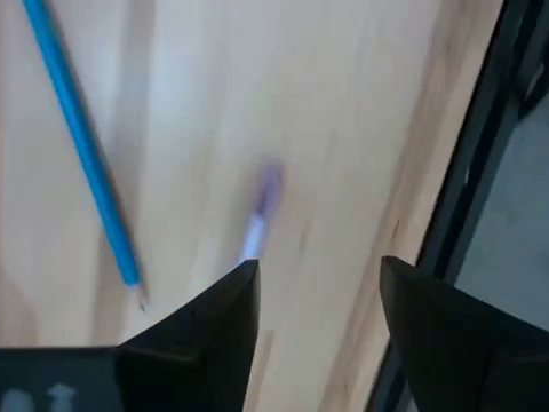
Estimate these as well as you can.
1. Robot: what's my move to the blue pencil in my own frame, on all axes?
left 100 mm, then up 74 mm, then forward 55 mm
